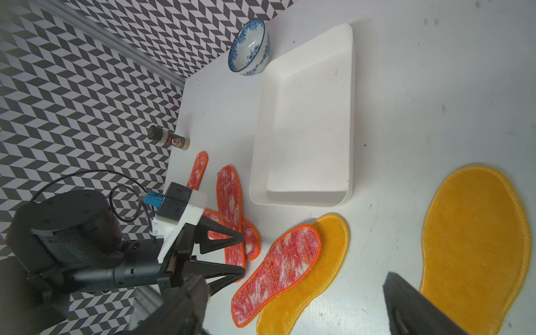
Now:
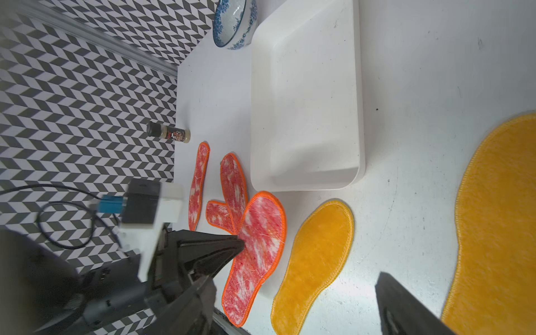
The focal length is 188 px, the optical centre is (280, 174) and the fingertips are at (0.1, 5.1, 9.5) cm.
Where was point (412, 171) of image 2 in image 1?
[390, 199]
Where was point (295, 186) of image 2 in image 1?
[288, 202]
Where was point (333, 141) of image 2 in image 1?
[326, 166]
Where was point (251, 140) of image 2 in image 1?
[253, 157]
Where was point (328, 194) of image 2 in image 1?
[318, 211]
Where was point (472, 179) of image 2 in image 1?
[435, 210]
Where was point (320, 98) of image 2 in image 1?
[318, 129]
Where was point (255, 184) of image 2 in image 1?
[251, 196]
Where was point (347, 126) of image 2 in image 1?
[340, 155]
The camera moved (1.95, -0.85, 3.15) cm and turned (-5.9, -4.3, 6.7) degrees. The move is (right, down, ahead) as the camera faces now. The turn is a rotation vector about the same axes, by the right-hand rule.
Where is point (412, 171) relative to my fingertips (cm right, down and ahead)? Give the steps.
Match in image 1: (390, 199)
Lens distortion: small
Corrected for the turn = (390, 199) rotated by (5.9, 4.3, -6.7) degrees = (410, 166)
Parallax in y = 166 - 171 = -5 px, too small to triangulate
Depth ~ 19.7 cm
Right of the camera = (x - centre x) * depth / focal length = (412 - 280) * 19.7 / 188 = 13.8 cm
Down from the camera = (y - centre y) * depth / focal length = (171 - 174) * 19.7 / 188 = -0.3 cm
Offset = (right, down, depth) - fingertips = (13.8, -0.3, 19.7) - (0.1, 5.1, 9.5) = (13.7, -5.4, 10.2) cm
Is that point where the fingertips would close? no
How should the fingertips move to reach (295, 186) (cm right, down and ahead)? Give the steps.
Match in image 1: (288, 202)
Lens distortion: small
Corrected for the turn = (288, 202) rotated by (5.9, 4.3, -6.7) degrees = (304, 181)
Parallax in x = 304 - 295 = 9 px, too small to triangulate
Depth ~ 27.3 cm
Right of the camera = (x - centre x) * depth / focal length = (295 - 280) * 27.3 / 188 = 2.2 cm
Down from the camera = (y - centre y) * depth / focal length = (186 - 174) * 27.3 / 188 = 1.7 cm
Offset = (right, down, depth) - fingertips = (2.2, 1.7, 27.3) - (0.1, 5.1, 9.5) = (2.1, -3.4, 17.8) cm
Is that point where the fingertips would close? no
